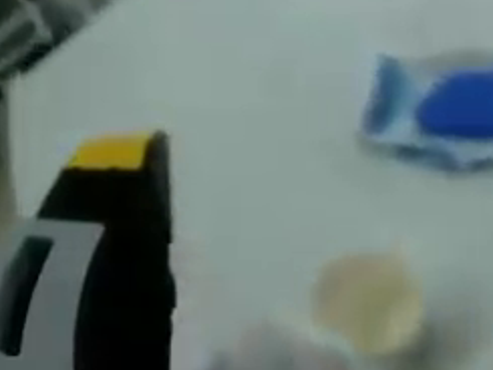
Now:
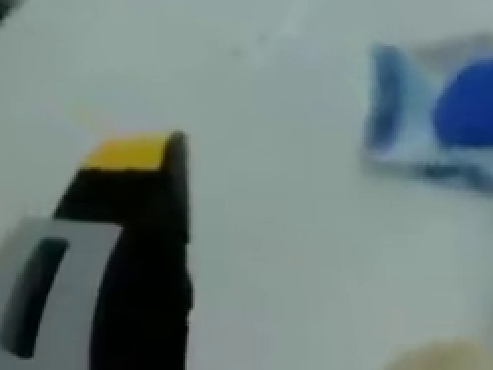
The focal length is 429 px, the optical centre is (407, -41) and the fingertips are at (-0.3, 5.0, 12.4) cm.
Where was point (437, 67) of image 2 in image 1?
[426, 75]
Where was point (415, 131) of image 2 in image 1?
[401, 121]
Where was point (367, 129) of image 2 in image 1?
[363, 118]
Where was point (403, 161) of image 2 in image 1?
[388, 143]
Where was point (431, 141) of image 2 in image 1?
[413, 129]
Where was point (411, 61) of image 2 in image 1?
[405, 69]
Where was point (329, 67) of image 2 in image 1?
[344, 74]
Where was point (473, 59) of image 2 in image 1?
[456, 71]
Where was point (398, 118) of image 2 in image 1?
[389, 111]
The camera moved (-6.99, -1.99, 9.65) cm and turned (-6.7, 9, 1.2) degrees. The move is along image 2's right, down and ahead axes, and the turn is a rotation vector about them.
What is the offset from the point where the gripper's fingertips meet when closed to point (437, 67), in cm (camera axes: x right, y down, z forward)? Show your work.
Same point in image 1: (426, 75)
Lens distortion: small
Corrected for the turn = (426, 75) rotated by (6.7, -9, -1.2) degrees = (361, 23)
Shift in x = 361 - 437 = -76 px
Pixels from centre = 361 - 407 = -46 px
Depth = (focal length × move right - pixels from centre × move ahead) / shift = (429 × (-6.99) - (-46) × 9.65) / (-76) = (-2998.71 - (-443.9)) / (-76) = -2554.81 / (-76) = 33.6 cm
Right of the camera ≈ 2.4 cm
Down from the camera ≈ 8.7 cm
Offset = (right, down, depth) - fingertips = (2.4, 8.7, 33.6) - (-0.3, 5.0, 12.4) = (2.7, 3.7, 21.2) cm
If I closed now, would that point be between the fingertips? no
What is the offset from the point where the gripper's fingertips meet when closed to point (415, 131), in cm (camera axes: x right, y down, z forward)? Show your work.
Same point in image 1: (401, 121)
Lens distortion: noticeable, but triangulation still works here
Corrected for the turn = (401, 121) rotated by (6.7, -9, -1.2) degrees = (337, 68)
Shift in x = 337 - 415 = -78 px
Pixels from centre = 337 - 407 = -70 px
Depth = (focal length × move right - pixels from centre × move ahead) / shift = (429 × (-6.99) - (-70) × 9.65) / (-78) = (-2998.71 - (-675.5)) / (-78) = -2323.21 / (-78) = 29.8 cm
Right of the camera ≈ 0.6 cm
Down from the camera ≈ 12.6 cm
Offset = (right, down, depth) - fingertips = (0.6, 12.6, 29.8) - (-0.3, 5.0, 12.4) = (0.9, 7.6, 17.4) cm
If I closed now, would that point be between the fingertips? no
